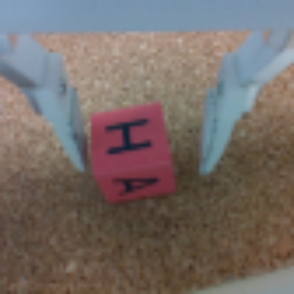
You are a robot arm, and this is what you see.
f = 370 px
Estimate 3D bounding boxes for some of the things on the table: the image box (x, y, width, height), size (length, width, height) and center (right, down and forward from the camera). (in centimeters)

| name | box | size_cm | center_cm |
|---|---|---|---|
| red letter cube | [91, 102, 84, 101] | [3.5, 3.3, 3.5] | [-0.6, 0.4, 18.0] |

